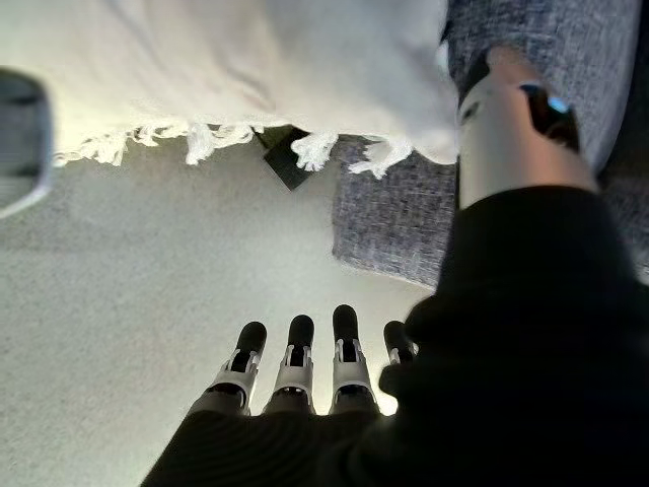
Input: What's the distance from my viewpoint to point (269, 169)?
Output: 452 mm.
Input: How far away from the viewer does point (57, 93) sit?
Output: 205 mm.
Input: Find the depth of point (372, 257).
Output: 253 mm.
